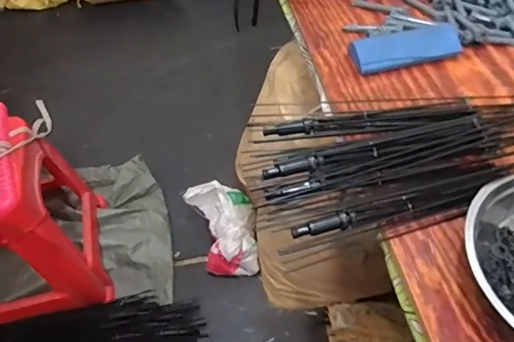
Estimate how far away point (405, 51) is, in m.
0.71
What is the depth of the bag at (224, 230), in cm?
132.4
